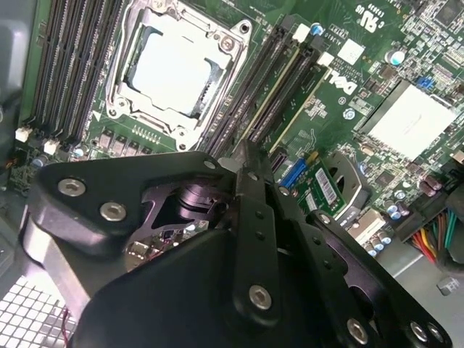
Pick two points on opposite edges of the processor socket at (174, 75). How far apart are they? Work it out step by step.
Physical size ≈ 7.8 cm
Endpoints: (113, 59), (228, 89)
Size in pixels = √((228 - 113)² + (89 - 59)²) = 119 px
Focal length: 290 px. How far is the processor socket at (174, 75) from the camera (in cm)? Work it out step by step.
Depth = focal length · physical size / size in pixels = 290 · 7.8 / 119 = 19.0 cm
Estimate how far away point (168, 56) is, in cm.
18.1
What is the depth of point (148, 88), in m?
0.192
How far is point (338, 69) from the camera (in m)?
0.189
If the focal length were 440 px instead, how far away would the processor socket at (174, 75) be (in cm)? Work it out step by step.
Depth = focal length · physical size / size in pixels = 440 · 7.8 / 119 = 28.8 cm
